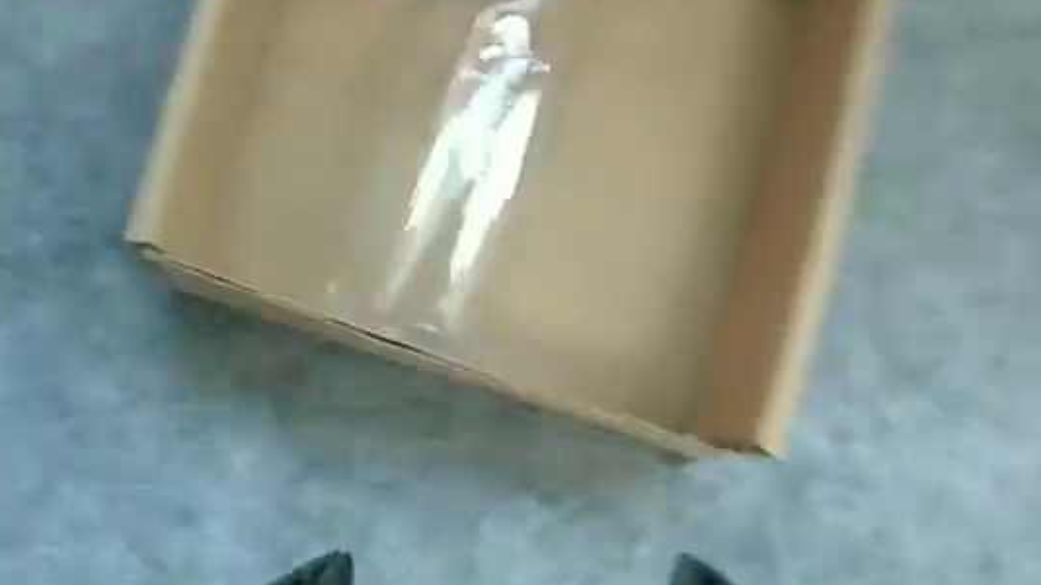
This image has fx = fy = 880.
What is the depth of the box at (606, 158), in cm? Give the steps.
True size ≈ 15.7 cm
Edge pixels: (181, 54), (847, 217)
Size in the image = √((847 - 181)² + (217 - 54)²) = 686 px
Distance = focal length × true size / size in the image = 880 × 15.7 / 686 = 20.1 cm
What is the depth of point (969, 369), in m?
0.250
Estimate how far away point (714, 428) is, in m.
0.218
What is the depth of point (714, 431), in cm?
21.8
